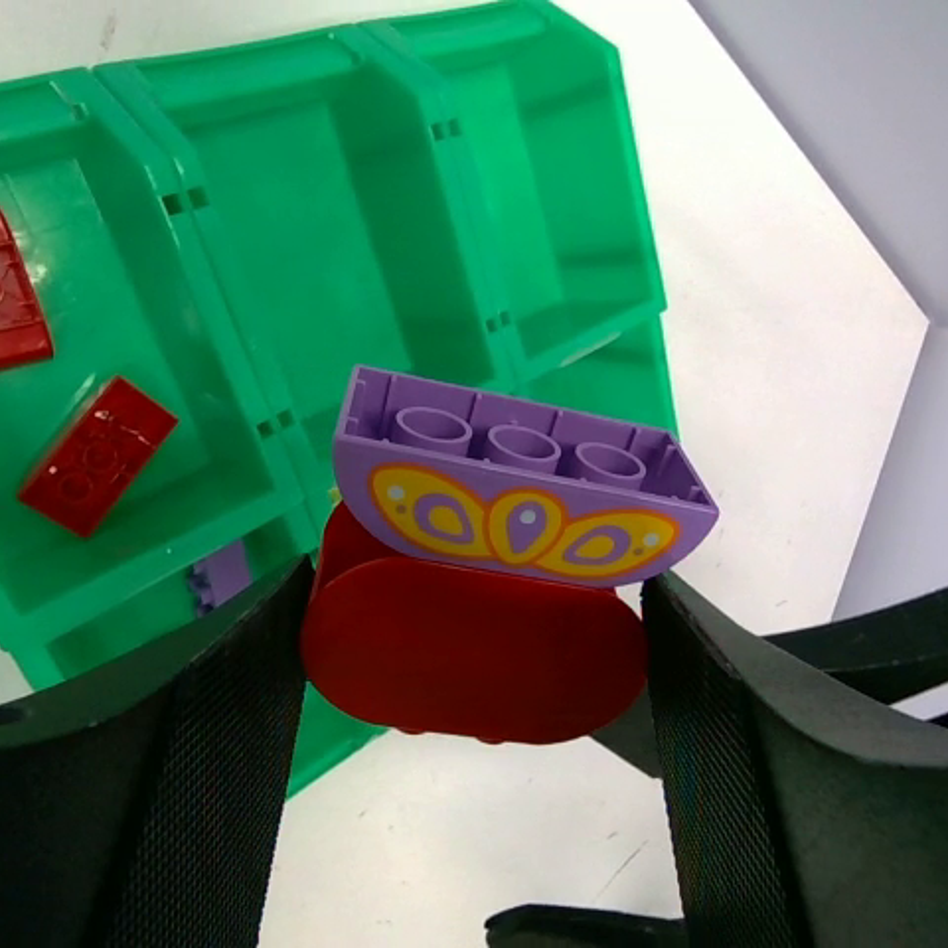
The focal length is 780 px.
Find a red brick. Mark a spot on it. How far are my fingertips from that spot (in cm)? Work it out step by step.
Where the fingertips would meet: pixel (479, 571), depth ≈ 14.9 cm
Red brick: pixel (474, 672), depth ≈ 14.0 cm
Forward = object depth − fingertip depth = 14.0 − 14.9 = -0.9 cm
Right of the fingertips ≈ -0.1 cm
Down from the fingertips ≈ 1.7 cm
Straight-line distance = √(forward² + right² + down²) = √((-0.9)² + (-0.1)² + 1.7²) = 1.9 cm
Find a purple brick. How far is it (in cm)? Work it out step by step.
Pixel: (518, 484)
Edge pixels: (334, 450), (711, 528)
Apparent span = √((711 − 334)² + (528 − 450)²) = 385 px
Actual span ≈ 6.1 cm
Distance from the camera = focal length × actual span / apparent span = 780 × 6.1 / 385 = 12.4 cm
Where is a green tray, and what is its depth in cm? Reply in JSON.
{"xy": [542, 186], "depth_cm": 46.4}
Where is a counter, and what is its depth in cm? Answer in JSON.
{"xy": [781, 336], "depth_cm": 68.3}
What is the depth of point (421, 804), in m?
0.517
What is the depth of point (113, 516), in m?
0.338
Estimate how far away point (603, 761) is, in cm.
63.7
